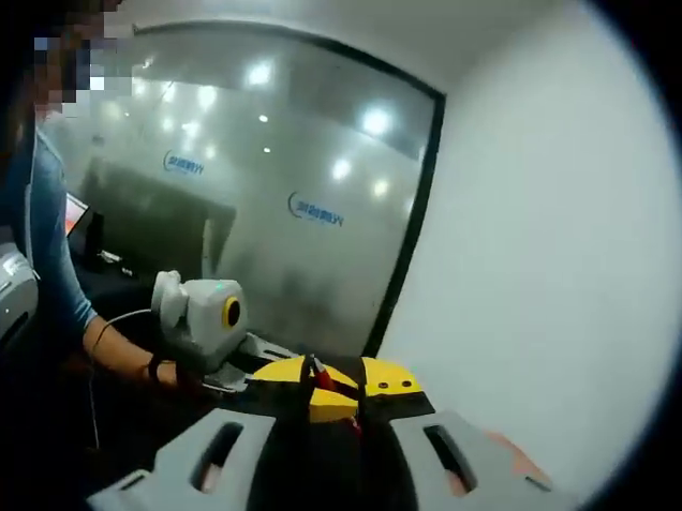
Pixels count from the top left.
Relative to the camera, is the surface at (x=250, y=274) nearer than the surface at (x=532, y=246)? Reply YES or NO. NO
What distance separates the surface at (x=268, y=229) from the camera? 0.901m
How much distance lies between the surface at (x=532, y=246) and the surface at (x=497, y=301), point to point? 0.174m
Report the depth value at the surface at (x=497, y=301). 0.494m
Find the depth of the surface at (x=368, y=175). 1.002m
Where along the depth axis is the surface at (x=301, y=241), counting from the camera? 0.936m
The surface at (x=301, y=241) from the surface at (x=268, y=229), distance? 0.147m
